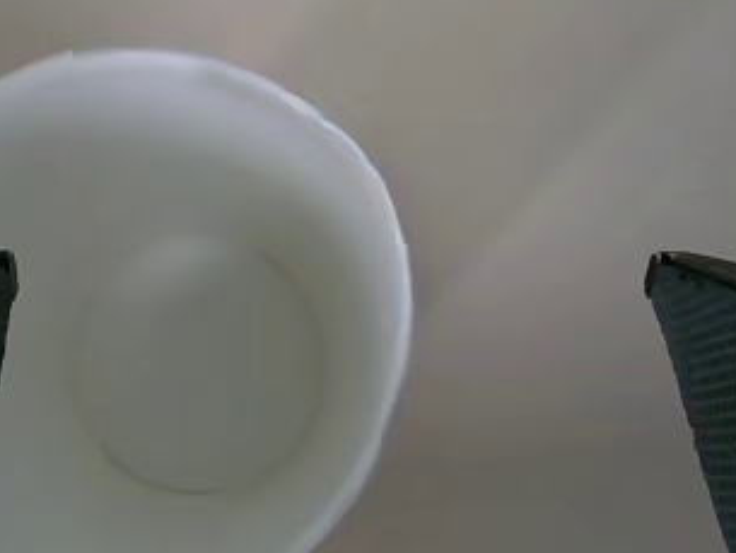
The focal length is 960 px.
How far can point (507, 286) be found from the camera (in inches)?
8.20

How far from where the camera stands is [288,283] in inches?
7.71

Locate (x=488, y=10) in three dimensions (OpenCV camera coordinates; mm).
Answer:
(27, -61, 219)

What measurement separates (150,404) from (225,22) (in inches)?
3.51

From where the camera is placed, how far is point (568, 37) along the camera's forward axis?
21.9 cm

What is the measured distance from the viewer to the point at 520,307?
20.7 centimetres

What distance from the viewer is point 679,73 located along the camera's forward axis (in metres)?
0.219

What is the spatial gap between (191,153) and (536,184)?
92 mm

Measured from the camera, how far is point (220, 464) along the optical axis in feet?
0.630

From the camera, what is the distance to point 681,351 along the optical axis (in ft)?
0.342

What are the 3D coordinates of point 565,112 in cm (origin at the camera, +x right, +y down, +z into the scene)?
(4.3, -3.7, 21.6)

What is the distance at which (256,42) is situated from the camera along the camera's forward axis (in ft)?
0.708

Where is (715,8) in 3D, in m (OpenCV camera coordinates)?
(0.077, -0.061, 0.222)

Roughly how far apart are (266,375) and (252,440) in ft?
0.044

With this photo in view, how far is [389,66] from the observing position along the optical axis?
216 millimetres
